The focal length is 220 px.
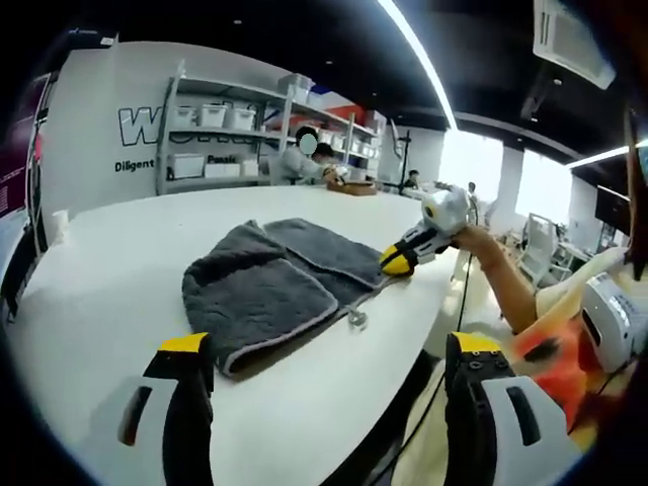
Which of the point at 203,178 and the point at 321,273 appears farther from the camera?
the point at 203,178

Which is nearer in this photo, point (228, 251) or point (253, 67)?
point (228, 251)

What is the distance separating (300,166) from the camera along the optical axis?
1.704 metres

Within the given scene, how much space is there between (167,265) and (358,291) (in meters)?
0.333

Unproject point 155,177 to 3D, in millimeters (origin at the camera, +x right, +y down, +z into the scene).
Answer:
(-2041, -773, 1841)

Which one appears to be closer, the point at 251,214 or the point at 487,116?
the point at 251,214

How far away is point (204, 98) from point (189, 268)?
2.794 metres

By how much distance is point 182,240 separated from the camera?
1.341 ft

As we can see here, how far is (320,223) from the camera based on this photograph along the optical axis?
2.191 feet

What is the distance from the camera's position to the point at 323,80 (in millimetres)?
3176

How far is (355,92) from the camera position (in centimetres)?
369.0

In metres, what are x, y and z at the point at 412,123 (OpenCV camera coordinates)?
(2.336, -3.327, 4.961)

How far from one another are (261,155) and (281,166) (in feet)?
4.742

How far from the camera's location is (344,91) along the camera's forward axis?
11.965 ft

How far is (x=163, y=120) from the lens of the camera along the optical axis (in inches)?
63.20

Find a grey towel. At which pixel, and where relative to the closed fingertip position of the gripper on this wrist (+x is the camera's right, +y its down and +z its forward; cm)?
(273,289), offset (-7.0, 1.1, 15.1)

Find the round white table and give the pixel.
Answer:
(111, 263)

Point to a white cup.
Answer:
(63, 225)

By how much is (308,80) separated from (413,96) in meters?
2.478

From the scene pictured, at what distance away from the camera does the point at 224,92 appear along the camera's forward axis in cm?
192.1
